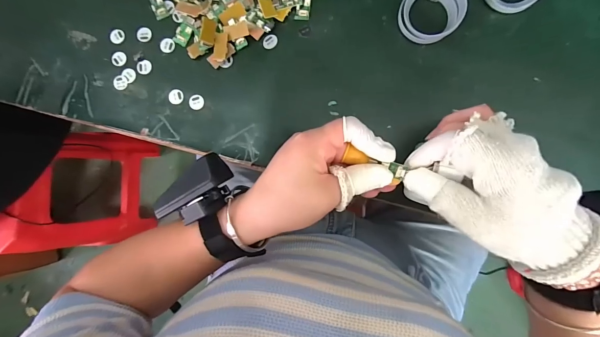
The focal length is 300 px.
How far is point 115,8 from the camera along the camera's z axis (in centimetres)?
36.9

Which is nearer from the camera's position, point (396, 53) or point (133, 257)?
point (133, 257)

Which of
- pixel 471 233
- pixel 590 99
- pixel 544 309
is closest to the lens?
pixel 471 233

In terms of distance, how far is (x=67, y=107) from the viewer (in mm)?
360

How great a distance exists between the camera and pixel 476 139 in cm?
21.4

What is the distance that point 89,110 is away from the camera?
35.8cm

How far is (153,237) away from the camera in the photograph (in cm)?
28.1

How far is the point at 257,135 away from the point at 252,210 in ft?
0.370

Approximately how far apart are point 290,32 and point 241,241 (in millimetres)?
232

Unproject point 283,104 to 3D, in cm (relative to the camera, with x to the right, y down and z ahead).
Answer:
(-1.8, -7.1, 33.5)

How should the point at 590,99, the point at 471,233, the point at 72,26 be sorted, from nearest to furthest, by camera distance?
the point at 471,233 → the point at 590,99 → the point at 72,26

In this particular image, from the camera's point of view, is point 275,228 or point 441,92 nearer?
point 275,228

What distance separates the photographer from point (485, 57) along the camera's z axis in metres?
0.328

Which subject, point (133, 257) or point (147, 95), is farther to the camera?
point (147, 95)

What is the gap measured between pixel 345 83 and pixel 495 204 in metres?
0.192

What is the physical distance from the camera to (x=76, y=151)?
2.544ft

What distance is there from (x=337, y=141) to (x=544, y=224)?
0.150 m

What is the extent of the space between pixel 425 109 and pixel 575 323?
0.219 meters

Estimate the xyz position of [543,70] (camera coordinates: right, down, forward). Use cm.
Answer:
(25.8, -10.4, 31.9)

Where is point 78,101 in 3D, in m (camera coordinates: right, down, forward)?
(-0.263, -0.079, 0.359)

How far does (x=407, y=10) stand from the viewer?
12.74 inches

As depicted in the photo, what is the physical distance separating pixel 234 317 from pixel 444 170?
19.1cm

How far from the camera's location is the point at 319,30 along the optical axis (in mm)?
336
